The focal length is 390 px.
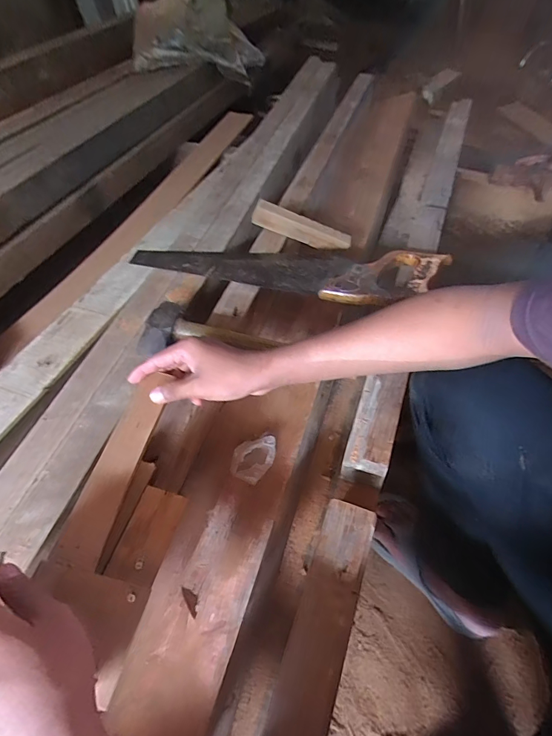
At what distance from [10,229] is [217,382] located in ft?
2.383

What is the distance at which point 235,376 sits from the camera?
41.7 cm

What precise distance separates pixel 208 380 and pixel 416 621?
0.599 metres

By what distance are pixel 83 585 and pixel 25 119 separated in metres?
1.227

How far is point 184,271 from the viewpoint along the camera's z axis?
64.8 centimetres

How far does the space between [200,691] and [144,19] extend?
146.7 centimetres

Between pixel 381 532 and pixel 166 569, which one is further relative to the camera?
pixel 381 532

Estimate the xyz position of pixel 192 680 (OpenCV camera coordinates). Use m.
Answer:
(-0.078, 0.294, 0.363)

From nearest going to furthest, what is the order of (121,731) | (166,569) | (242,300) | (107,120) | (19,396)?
(121,731) < (166,569) < (242,300) < (19,396) < (107,120)

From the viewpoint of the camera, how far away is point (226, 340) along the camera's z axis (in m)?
0.523

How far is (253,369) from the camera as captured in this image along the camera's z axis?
417 mm

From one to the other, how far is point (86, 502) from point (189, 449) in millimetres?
132

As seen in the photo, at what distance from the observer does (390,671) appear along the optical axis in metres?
0.638

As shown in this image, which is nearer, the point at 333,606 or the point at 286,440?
the point at 333,606

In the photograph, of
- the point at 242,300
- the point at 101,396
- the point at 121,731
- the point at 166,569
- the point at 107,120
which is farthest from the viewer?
the point at 107,120

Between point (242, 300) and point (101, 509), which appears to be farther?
point (242, 300)

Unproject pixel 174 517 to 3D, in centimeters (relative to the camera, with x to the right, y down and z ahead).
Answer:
(-10.5, 15.4, 40.0)

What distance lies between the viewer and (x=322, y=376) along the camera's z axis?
1.426 feet

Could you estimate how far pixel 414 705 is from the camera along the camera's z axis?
2.007ft

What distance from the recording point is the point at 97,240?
1.078m

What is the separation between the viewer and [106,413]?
49.4 cm

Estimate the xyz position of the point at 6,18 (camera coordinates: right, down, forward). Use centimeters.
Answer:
(-100.5, -130.3, 144.2)

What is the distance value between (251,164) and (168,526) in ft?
2.480
